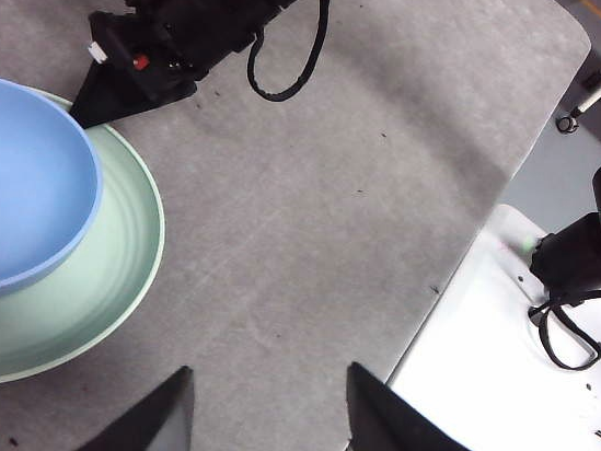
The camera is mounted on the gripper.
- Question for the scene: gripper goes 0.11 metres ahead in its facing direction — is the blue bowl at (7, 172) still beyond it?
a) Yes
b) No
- a
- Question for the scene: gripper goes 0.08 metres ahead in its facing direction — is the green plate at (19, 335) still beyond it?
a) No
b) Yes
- b
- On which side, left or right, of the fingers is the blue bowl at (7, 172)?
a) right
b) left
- b
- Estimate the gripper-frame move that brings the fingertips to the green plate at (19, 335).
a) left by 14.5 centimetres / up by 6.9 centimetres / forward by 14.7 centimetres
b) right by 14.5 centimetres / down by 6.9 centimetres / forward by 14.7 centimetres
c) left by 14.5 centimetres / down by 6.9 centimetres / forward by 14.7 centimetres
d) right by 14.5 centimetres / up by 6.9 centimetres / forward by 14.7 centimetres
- c
